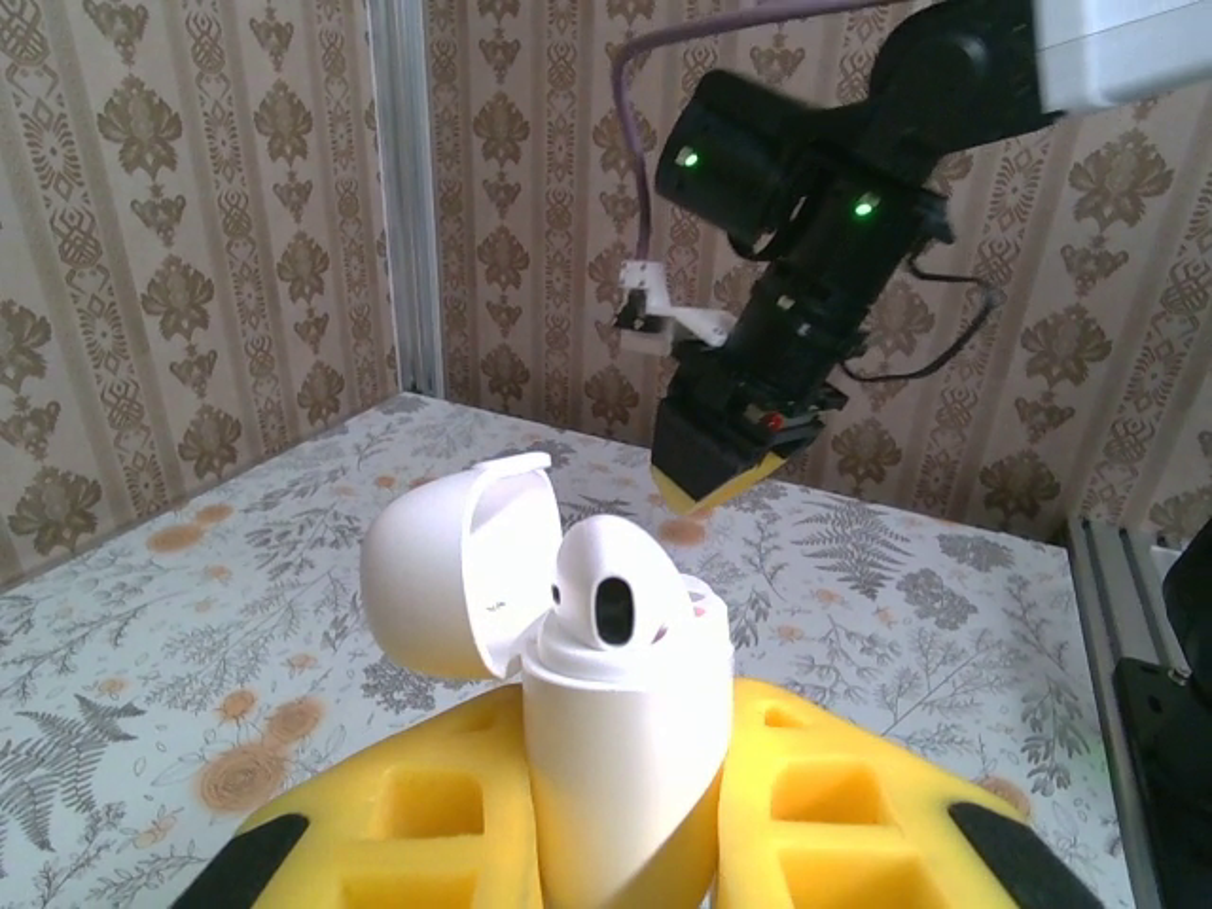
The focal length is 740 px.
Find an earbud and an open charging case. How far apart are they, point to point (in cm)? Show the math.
Earbud: at (616, 597), depth ≈ 6.6 cm
Open charging case: at (616, 730), depth ≈ 6.4 cm
Gap across the image ≈ 1.1 cm
Depth gap = 6.6 − 6.4 = 0.2 cm
Total distance = √(gap across the image² + depth gap²) = √(1.1² + 0.2²) = 1.1 cm
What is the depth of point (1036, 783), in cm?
41.1
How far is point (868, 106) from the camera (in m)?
0.314
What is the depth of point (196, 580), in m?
0.540
